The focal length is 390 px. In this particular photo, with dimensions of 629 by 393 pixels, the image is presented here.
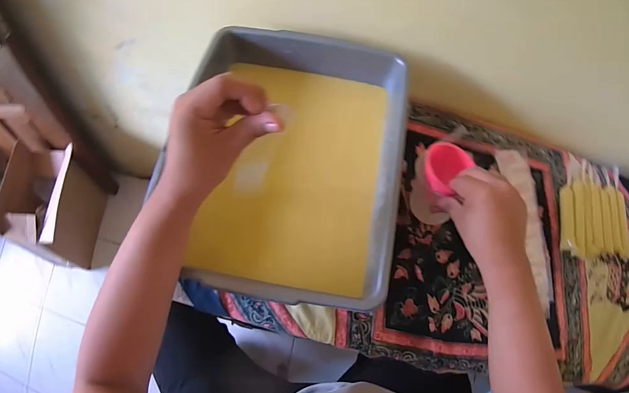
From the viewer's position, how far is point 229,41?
0.583m

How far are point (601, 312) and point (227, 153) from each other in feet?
2.266

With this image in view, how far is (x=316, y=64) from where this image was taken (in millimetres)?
610

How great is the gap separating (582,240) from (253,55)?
0.667 metres

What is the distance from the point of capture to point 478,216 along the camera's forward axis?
16.89 inches

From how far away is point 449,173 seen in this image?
19.68 inches

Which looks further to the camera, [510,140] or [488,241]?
[510,140]

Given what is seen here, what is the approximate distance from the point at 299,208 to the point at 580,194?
1.738 feet

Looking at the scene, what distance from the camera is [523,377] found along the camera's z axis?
393 mm

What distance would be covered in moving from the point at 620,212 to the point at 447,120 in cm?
41.5

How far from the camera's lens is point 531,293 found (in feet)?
1.350

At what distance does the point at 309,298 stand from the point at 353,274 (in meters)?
0.107

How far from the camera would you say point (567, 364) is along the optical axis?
52.1cm

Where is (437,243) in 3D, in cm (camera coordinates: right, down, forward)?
(19.3, 7.3, 59.2)

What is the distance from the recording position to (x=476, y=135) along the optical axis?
0.681m

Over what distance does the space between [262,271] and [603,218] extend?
639 mm

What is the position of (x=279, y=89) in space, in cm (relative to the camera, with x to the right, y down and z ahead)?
(-6.0, -17.5, 63.0)

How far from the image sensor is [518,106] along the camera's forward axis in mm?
656

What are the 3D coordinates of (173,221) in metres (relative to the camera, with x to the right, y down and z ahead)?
(-0.137, 0.022, 0.362)
